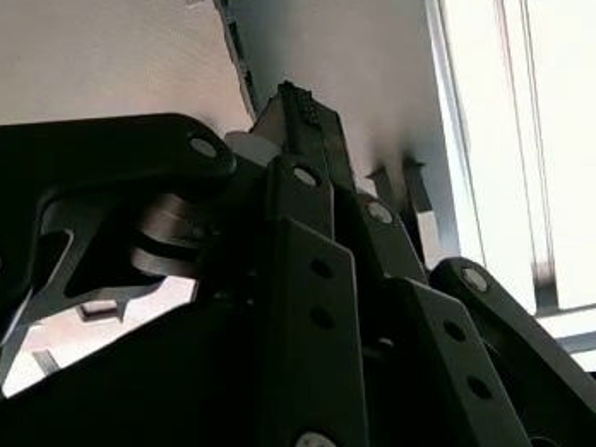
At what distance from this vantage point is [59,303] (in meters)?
0.102

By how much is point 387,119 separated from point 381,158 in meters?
0.014

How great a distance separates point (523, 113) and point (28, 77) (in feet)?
0.500

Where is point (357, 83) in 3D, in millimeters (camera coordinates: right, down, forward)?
(17, -42, 201)

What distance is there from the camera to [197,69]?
19.7 cm

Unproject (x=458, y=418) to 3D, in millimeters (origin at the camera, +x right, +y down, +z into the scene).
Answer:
(18, 23, 82)

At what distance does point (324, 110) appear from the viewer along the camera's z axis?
6.29 inches

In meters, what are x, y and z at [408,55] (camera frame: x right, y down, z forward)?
(0.032, -0.049, 0.197)

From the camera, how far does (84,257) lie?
104 millimetres

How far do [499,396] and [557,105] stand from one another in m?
0.146

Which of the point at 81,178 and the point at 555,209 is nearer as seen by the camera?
the point at 81,178

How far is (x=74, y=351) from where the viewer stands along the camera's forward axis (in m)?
0.272

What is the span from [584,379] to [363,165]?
11.9 cm

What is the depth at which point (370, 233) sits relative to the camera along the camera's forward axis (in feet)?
0.397

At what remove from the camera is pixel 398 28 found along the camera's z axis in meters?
0.192

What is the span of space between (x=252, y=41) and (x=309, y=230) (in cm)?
10.5

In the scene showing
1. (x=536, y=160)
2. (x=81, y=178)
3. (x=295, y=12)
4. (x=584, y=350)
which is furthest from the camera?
(x=584, y=350)

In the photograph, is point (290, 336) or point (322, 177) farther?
point (322, 177)

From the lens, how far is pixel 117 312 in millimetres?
243

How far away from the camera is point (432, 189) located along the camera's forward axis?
0.224 m

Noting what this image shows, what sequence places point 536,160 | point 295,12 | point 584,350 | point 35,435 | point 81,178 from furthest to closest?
1. point 584,350
2. point 536,160
3. point 295,12
4. point 81,178
5. point 35,435

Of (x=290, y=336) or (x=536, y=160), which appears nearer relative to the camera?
(x=290, y=336)
